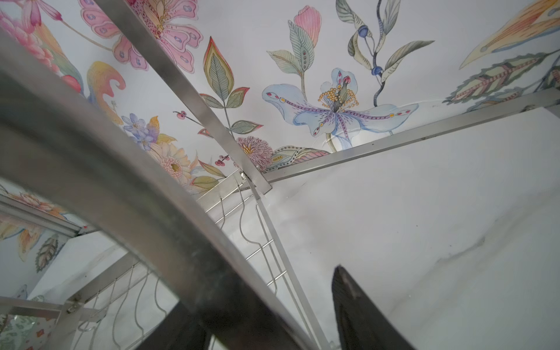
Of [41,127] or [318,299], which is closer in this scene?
[41,127]

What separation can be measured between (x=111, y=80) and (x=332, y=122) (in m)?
0.37

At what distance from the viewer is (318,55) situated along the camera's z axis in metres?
0.27

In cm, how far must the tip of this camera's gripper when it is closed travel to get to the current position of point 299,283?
17.3

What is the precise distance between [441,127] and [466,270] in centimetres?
19.3

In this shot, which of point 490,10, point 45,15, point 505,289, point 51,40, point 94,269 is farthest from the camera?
point 94,269

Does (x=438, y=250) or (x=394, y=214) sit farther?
(x=394, y=214)

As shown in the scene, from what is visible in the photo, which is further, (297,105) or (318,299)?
(297,105)

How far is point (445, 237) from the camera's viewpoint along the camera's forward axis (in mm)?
205

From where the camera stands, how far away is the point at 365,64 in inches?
10.74

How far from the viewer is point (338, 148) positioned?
1.175ft

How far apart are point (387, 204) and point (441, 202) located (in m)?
0.05

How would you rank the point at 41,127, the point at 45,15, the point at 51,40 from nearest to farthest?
the point at 41,127 < the point at 45,15 < the point at 51,40

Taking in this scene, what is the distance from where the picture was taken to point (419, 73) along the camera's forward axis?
0.28m

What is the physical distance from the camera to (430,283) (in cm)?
19.0

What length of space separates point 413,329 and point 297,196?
0.19 meters

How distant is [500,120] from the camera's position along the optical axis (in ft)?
0.81

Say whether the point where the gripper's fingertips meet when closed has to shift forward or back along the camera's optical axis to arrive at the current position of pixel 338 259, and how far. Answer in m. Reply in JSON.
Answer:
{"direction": "forward", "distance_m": 0.144}

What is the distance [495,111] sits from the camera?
26.6cm

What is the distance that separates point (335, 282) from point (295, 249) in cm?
18.6

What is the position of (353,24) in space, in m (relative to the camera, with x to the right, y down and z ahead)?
(0.101, -0.163, 0.241)

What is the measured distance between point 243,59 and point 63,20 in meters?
0.24

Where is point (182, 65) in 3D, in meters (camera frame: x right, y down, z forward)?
(-0.134, -0.139, 0.290)

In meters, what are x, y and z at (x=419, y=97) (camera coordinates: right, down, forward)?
(0.224, -0.097, 0.298)

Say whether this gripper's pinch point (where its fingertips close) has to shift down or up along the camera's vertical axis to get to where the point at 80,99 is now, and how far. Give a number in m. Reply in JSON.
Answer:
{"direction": "up", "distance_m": 0.064}

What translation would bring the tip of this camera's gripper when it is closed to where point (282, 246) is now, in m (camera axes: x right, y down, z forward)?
(0.014, 0.058, 0.184)

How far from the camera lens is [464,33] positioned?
0.24 m
